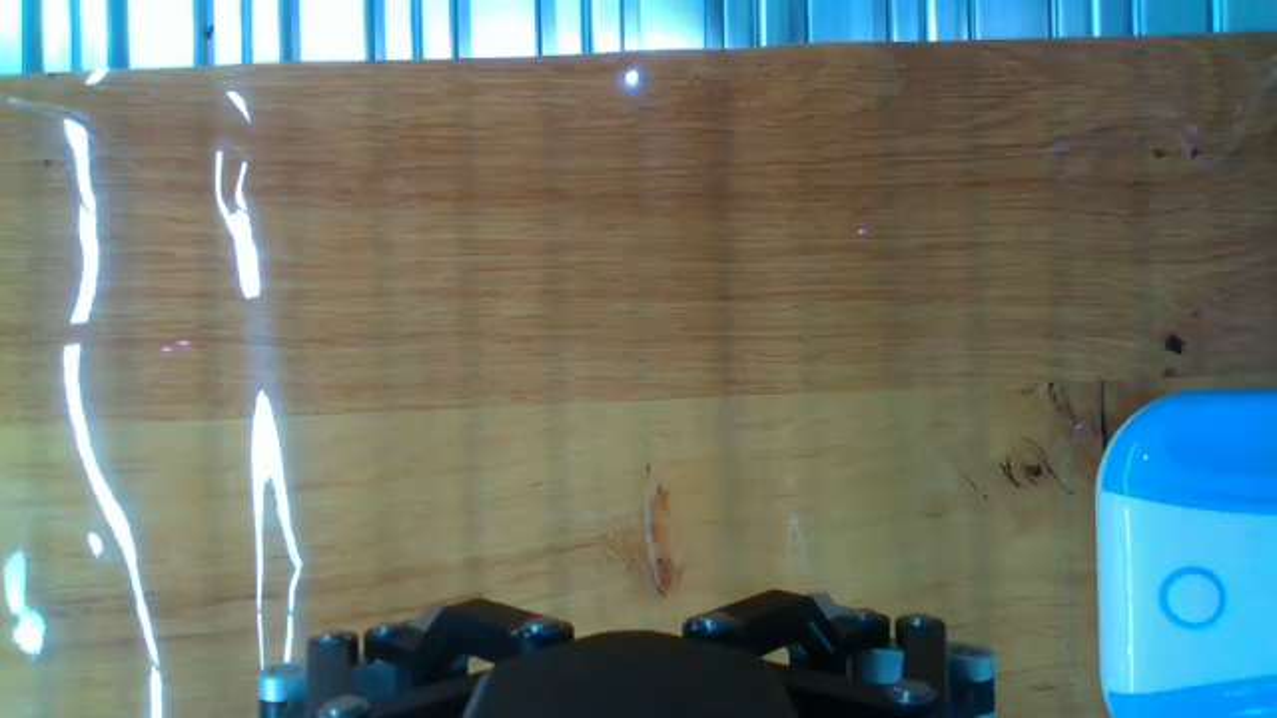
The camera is 42 centimeters above the table.
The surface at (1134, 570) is 3 centimeters above the table.
